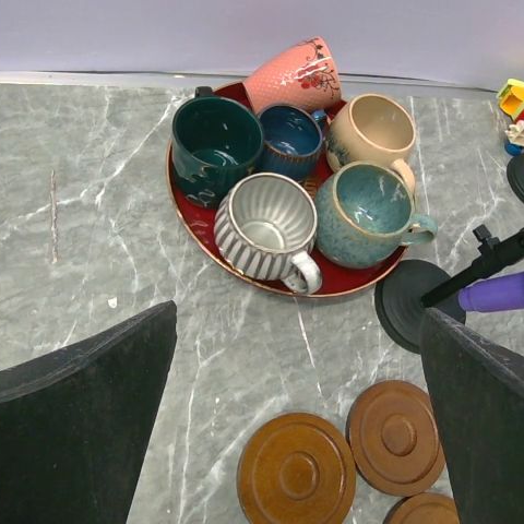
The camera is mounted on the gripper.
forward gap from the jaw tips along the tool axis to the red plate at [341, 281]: 20.9 centimeters
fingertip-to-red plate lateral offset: right by 3.3 centimeters
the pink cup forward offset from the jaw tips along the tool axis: 39.2 centimeters
